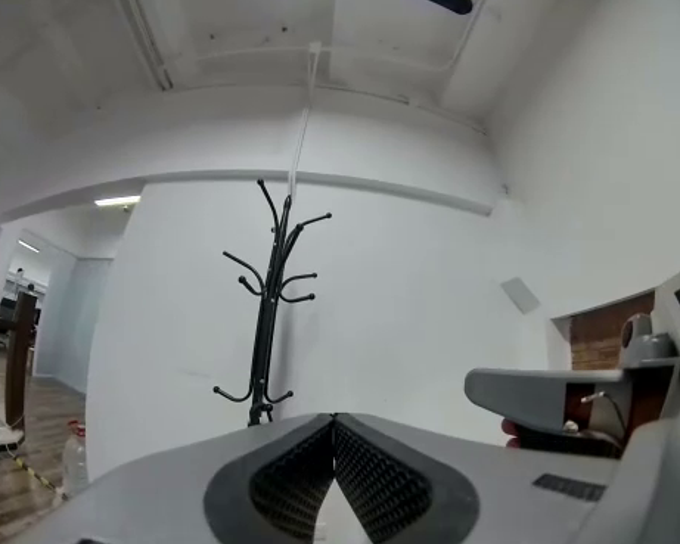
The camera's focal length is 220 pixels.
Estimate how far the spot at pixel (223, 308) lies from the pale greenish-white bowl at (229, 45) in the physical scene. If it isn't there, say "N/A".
N/A

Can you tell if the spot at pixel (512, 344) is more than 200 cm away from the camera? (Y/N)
N.

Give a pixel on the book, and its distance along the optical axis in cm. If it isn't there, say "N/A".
N/A

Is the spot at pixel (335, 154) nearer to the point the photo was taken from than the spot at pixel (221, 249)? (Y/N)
N.

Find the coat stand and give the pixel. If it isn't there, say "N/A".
(273, 308)

